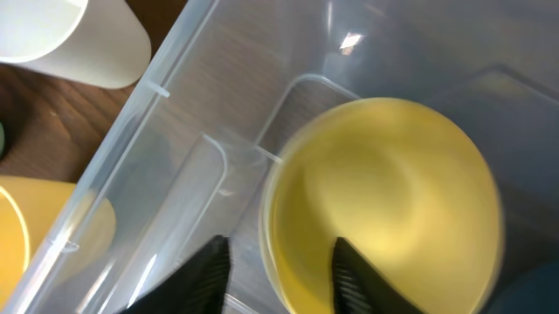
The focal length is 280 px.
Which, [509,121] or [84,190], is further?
[509,121]

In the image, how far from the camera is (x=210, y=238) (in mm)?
209

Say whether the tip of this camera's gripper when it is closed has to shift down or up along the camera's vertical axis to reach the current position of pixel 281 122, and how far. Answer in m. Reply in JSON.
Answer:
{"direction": "up", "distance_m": 0.060}

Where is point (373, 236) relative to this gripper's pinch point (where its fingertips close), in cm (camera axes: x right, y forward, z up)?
(5.8, 7.4, -1.4)

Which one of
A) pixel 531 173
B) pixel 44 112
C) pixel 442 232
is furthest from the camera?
pixel 44 112

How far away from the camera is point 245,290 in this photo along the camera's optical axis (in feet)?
0.672

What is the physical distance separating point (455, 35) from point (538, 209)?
139 mm

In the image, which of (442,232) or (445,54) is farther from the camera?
(445,54)

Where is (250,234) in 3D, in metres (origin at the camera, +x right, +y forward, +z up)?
(-0.019, 0.207, -0.057)

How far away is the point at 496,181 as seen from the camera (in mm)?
201

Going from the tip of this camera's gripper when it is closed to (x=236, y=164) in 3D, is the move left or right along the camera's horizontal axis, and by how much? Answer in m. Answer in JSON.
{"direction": "left", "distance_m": 0.030}

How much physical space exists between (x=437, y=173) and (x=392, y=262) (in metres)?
0.058

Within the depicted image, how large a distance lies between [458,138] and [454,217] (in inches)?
1.70

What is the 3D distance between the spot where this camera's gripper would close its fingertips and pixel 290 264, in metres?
0.058

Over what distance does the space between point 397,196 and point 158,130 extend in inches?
6.88

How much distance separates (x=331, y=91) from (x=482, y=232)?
128 mm

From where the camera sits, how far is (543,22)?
20.7 cm

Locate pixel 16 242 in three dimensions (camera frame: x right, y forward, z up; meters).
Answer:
(-0.156, 0.168, -0.052)

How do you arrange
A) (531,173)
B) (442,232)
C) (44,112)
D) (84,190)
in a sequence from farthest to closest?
1. (44,112)
2. (531,173)
3. (442,232)
4. (84,190)

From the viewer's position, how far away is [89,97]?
0.721 feet

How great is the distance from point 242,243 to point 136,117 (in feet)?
0.487

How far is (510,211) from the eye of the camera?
199 millimetres

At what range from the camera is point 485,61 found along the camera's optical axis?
0.207 metres

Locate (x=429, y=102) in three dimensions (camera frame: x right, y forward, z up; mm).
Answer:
(112, 207, 39)

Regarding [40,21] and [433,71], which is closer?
[40,21]

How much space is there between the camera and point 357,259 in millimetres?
77

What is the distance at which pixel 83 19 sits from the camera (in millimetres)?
131
